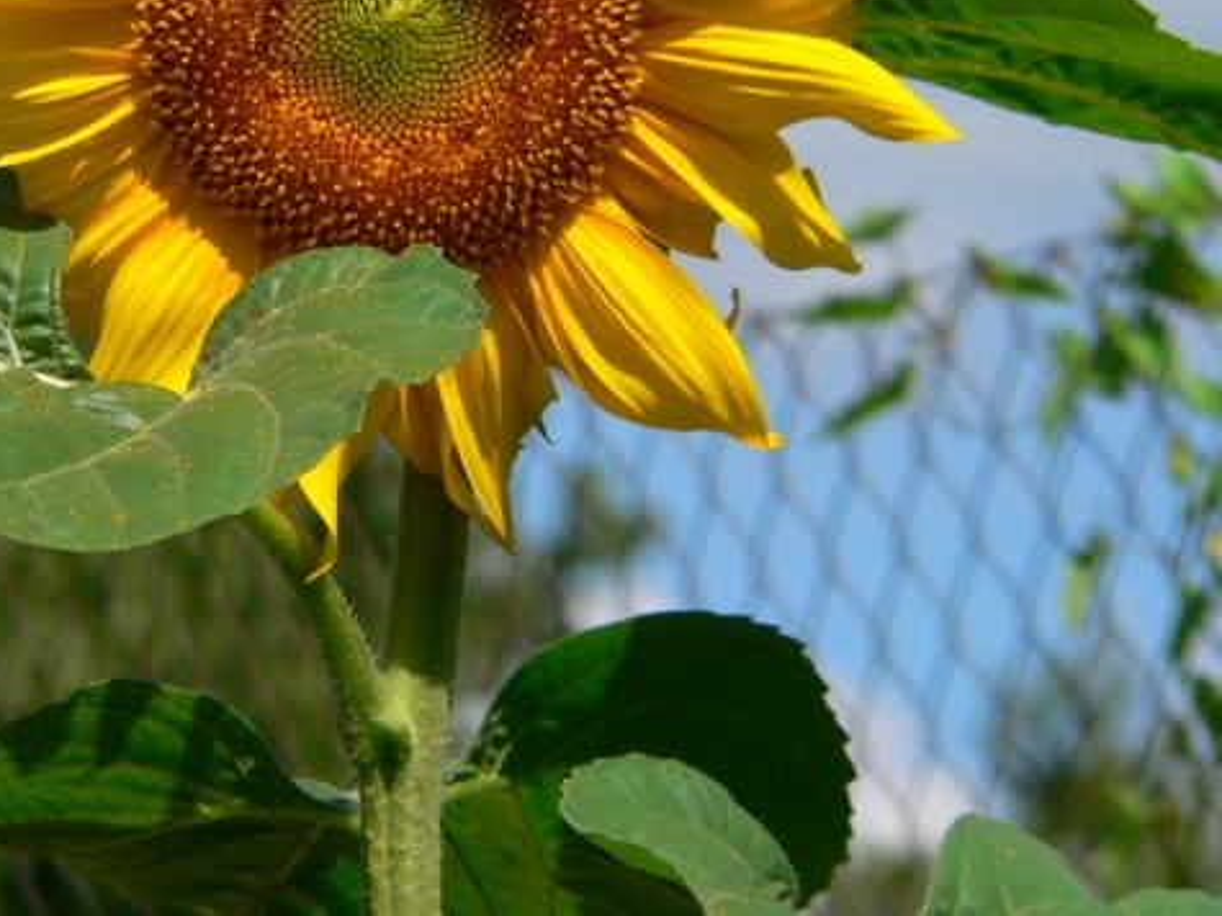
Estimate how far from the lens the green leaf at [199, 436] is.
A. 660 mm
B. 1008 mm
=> A. 660 mm
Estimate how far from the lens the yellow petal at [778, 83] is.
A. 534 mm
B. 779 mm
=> B. 779 mm
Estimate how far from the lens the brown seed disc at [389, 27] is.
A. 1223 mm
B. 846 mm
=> B. 846 mm
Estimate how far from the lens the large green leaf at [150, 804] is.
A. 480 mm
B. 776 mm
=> B. 776 mm
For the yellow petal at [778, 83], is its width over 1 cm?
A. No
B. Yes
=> B. Yes
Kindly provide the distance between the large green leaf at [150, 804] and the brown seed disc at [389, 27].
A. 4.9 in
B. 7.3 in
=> B. 7.3 in
